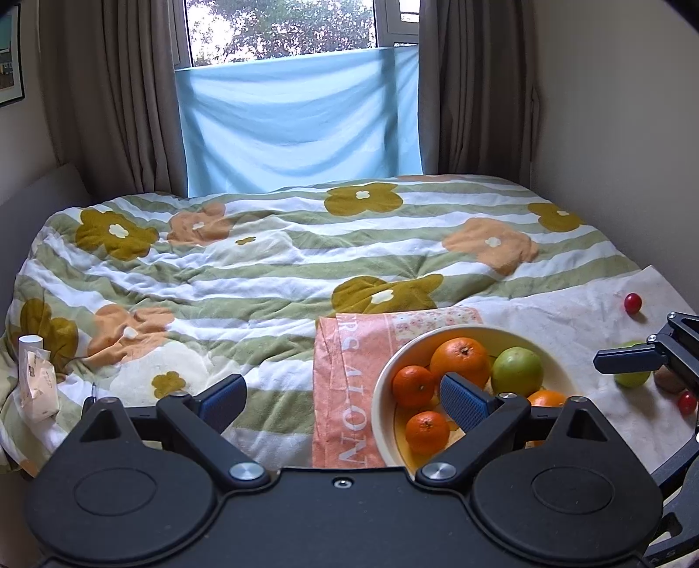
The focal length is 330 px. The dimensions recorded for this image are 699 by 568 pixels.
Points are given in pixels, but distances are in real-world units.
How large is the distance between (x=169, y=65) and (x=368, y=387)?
1448mm

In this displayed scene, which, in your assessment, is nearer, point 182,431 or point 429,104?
point 182,431

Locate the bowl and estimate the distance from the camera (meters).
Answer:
(384, 384), 0.271 meters

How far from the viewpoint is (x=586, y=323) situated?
33.8 centimetres

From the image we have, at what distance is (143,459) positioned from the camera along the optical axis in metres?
0.058

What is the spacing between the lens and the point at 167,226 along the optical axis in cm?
103.3

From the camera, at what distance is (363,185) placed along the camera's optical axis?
1138 millimetres

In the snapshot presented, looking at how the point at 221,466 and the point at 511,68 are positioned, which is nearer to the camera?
the point at 221,466

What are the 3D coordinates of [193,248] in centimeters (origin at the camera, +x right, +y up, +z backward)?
(-47.1, 17.4, -94.6)

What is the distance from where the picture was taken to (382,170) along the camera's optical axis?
1.501 m

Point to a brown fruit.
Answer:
(668, 381)

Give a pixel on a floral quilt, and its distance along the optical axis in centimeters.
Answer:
(262, 271), 81.7 centimeters

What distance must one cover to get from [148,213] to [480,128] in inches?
58.45

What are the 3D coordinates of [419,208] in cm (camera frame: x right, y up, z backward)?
(24.9, 30.9, -100.3)

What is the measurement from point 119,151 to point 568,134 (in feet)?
6.229

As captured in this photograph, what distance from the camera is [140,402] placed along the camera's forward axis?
0.486 metres

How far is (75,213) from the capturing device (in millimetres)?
776

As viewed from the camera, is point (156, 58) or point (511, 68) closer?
point (156, 58)

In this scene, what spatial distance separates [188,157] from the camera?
1304 mm

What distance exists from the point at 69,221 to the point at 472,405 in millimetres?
1163
